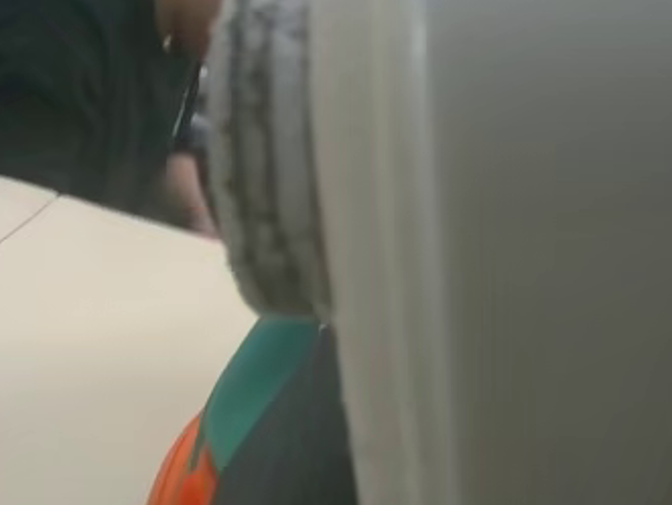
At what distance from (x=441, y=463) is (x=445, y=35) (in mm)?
27

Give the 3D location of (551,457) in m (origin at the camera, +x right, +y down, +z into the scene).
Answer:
(0.014, 0.014, 0.052)

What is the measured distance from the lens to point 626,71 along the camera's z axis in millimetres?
45

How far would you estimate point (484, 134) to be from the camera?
4.6 centimetres

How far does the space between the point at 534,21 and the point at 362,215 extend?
0.61 inches

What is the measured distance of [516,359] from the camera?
50 millimetres

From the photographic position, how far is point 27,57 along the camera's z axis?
886mm

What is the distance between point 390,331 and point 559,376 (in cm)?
1.1

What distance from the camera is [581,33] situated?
46 mm

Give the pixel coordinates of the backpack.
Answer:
[214,463]

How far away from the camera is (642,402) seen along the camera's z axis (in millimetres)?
50

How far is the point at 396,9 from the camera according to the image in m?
0.047

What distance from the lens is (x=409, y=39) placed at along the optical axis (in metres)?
0.047

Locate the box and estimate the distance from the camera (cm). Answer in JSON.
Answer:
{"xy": [670, 260], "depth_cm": 4.7}

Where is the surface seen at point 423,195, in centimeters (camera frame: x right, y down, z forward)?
(0.5, -0.3, 4.7)
